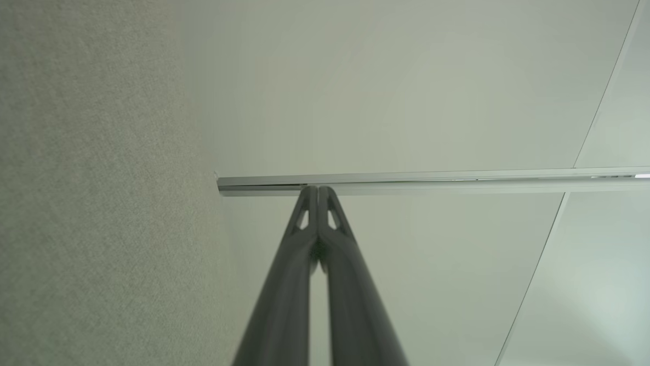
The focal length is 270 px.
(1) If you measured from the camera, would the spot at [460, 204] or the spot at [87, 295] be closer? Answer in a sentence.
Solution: The spot at [87, 295] is nearer the lens.
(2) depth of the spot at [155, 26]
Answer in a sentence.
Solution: It's roughly 26.7 cm from the lens.
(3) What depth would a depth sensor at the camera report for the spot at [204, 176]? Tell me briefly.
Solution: 36.6 cm or so.
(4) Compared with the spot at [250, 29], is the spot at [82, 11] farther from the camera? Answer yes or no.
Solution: No.
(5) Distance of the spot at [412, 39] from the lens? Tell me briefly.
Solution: Depth: 59.1 cm.
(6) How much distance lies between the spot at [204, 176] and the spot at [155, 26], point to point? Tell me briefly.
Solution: About 18.2 cm apart.
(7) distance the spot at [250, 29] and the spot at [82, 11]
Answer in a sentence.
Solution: I get 46.3 cm.
